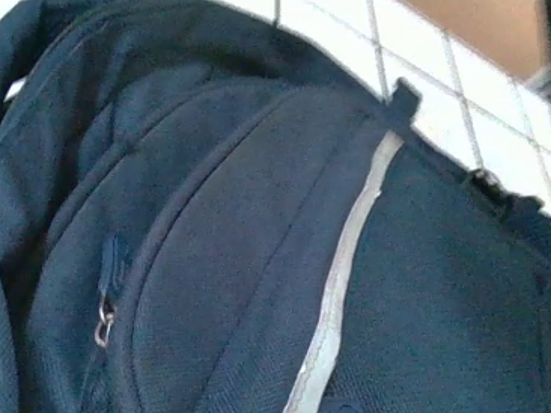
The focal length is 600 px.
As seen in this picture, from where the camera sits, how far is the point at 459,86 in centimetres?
56.9

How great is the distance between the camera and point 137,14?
0.24 m

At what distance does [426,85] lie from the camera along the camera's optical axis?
529 millimetres

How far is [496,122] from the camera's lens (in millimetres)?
571

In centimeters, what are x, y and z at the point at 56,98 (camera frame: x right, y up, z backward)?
(-7.4, 3.6, -19.9)

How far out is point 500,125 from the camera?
1.882 feet

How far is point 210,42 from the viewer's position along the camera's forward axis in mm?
271

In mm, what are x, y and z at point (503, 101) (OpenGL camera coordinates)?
(223, 101, -610)

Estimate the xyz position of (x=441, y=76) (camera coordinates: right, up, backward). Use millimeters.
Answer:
(148, 115, -556)

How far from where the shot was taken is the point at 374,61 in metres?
0.49

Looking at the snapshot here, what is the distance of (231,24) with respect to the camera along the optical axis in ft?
0.92

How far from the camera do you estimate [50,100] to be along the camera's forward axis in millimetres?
195
